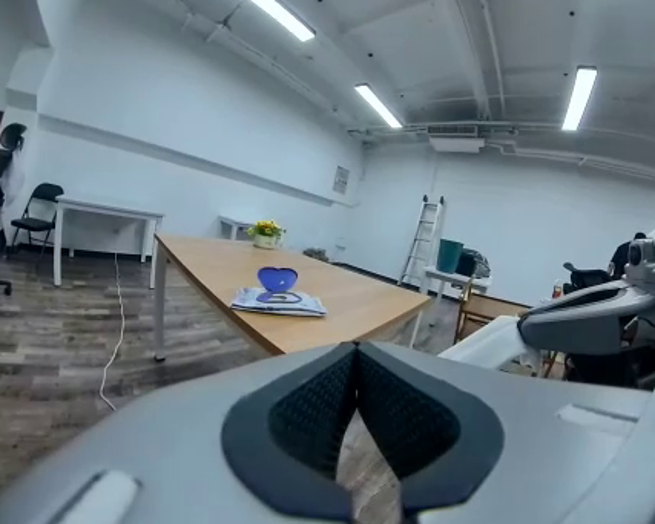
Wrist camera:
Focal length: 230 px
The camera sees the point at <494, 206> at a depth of 3.4 metres.
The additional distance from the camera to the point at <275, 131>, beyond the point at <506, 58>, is 1.6 metres.
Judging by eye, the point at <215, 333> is 1.7 metres from the camera.
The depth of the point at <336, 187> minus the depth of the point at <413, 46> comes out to 2.7 metres.
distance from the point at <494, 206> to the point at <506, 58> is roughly 2.4 metres
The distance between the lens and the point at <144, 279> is 2.2 metres.
